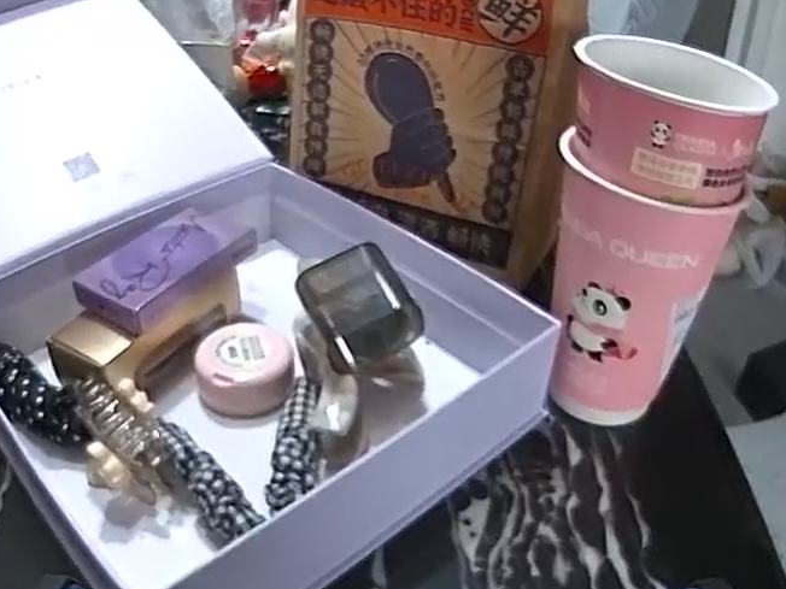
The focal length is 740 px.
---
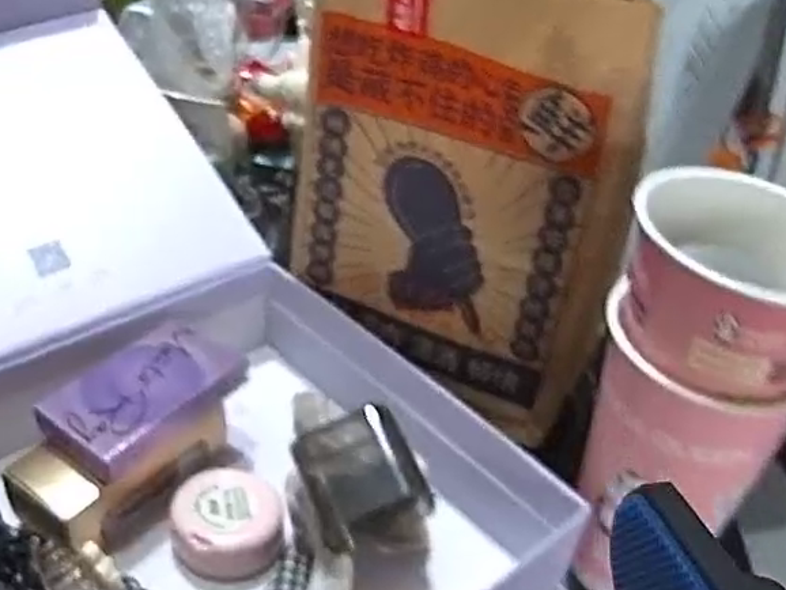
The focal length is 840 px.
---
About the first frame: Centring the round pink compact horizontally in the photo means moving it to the right.
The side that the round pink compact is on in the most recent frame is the left.
